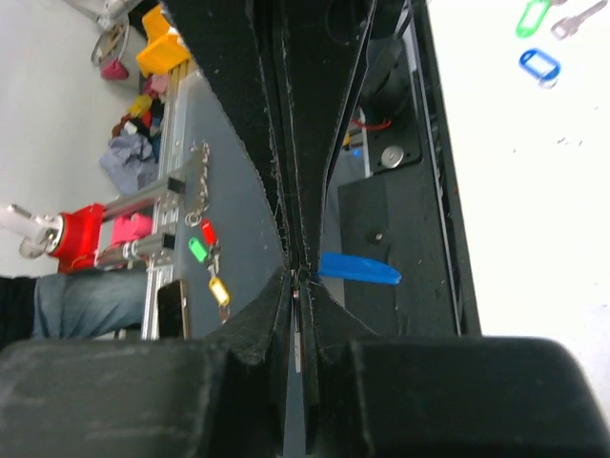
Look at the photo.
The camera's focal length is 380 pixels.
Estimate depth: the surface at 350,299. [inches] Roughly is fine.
Around 19 in.

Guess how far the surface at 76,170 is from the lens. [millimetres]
Around 2219 mm.

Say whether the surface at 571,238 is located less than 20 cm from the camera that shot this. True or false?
False.

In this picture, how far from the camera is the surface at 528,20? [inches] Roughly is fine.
Around 17 in.

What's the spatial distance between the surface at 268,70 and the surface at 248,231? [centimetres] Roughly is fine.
Around 55 cm.

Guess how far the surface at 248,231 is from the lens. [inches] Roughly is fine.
Around 25 in.

